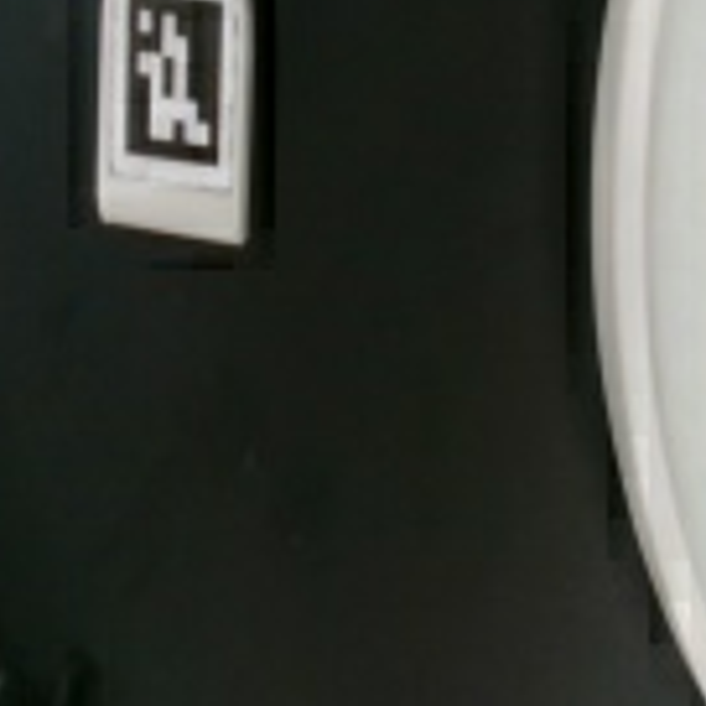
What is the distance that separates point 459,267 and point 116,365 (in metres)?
0.081

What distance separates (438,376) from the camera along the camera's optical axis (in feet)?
0.629

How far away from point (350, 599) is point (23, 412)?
0.080 m

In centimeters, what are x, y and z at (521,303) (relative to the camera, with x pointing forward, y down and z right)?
(18.9, -0.6, 3.9)

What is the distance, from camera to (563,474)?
19.2 cm

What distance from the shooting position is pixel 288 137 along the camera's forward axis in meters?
0.188

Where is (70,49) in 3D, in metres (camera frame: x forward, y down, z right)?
(0.189, -0.039, -0.064)

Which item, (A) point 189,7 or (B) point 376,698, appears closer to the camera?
(A) point 189,7

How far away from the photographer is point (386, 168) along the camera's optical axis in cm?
18.7

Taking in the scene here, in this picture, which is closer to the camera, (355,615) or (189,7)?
(189,7)

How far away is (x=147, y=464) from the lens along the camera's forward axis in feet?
0.646

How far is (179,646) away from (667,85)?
135 millimetres

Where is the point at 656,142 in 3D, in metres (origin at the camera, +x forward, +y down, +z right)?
(0.181, -0.027, 0.069)

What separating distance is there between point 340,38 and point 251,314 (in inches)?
1.62

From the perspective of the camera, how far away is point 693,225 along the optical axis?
0.598ft

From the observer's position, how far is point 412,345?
0.191 meters

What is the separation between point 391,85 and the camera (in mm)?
186

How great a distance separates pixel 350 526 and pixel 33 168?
8.6 cm

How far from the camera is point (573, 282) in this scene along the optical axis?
0.188 m
